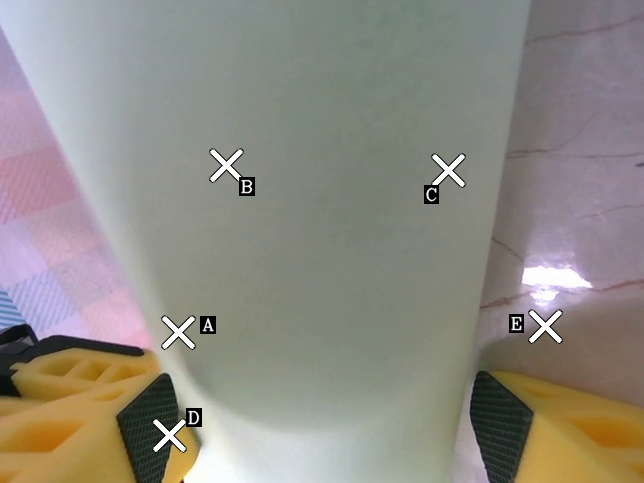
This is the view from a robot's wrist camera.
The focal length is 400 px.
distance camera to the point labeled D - 0.089 m
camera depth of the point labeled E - 0.080 m
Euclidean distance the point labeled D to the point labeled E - 0.084 m
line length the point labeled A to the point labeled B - 0.044 m
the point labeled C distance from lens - 0.072 m
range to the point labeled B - 0.079 m
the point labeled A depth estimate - 0.097 m
